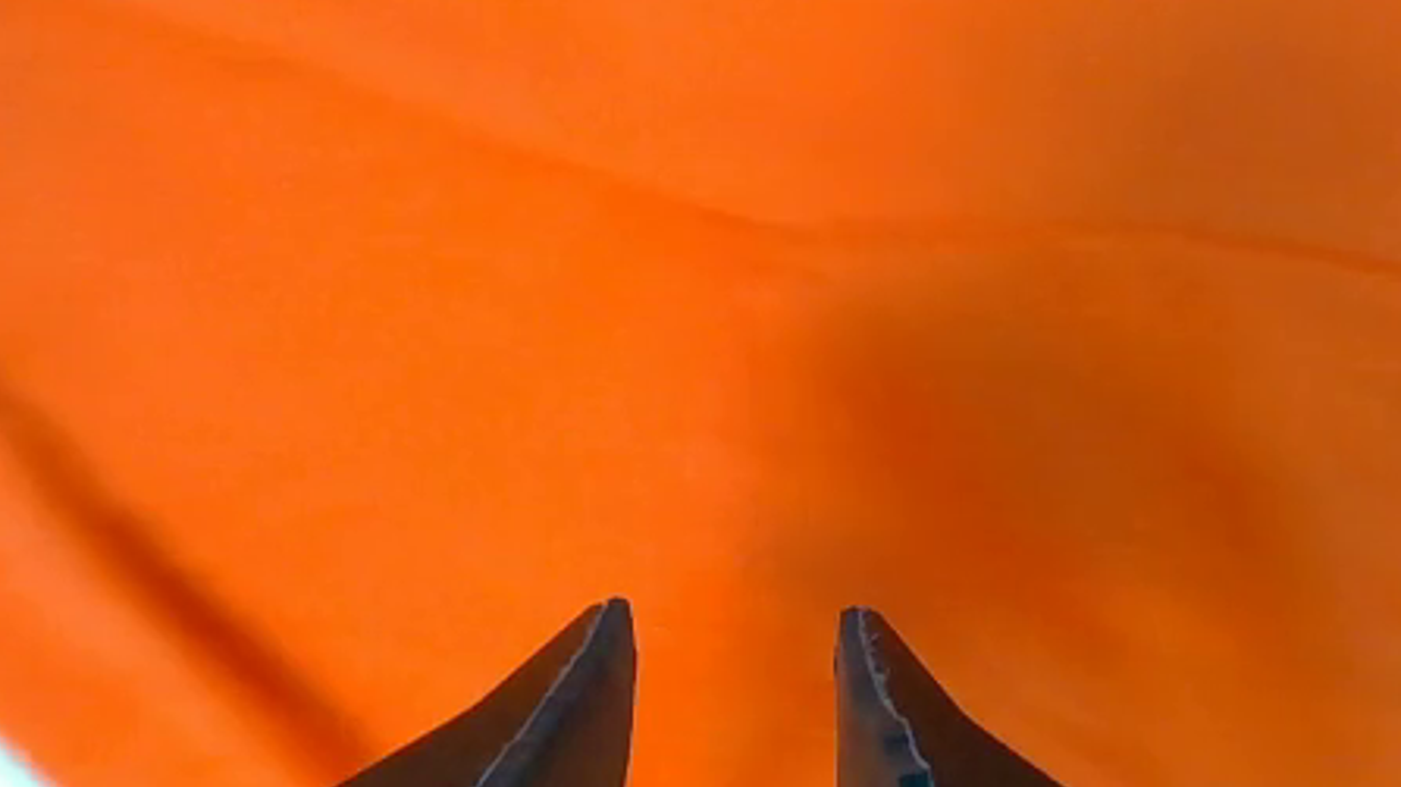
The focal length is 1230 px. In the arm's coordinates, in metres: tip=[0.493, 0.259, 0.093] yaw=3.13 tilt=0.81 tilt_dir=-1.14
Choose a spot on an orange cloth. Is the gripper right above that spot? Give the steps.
Orange cloth: pixel (1142, 211)
Going straight down, the gripper lands at: (915, 533)
Gap right in the picture ≈ 0.036 m
Gap up in the picture ≈ 0.053 m
Picture right, in the arm's axes = (cos(yaw), sin(yaw)) = (cos(3.13), sin(3.13)) = (-1.000, 0.012)
Picture up, in the arm's axes = (-sin(yaw), cos(yaw)) = (-0.012, -1.000)
Move = gap right × picture right + gap up × picture up = 0.036 × (-1.000, 0.012) + 0.053 × (-0.012, -1.000) = (-0.037, -0.053) m
Target = tip + move = (0.493, 0.259) + (-0.037, -0.053) = (0.456, 0.206) m
Distance to move = √((-0.037)² + (-0.053)²) = 0.065 m
Lined up (within 0.02 m)? 0.065 ≥ 0.02, so no
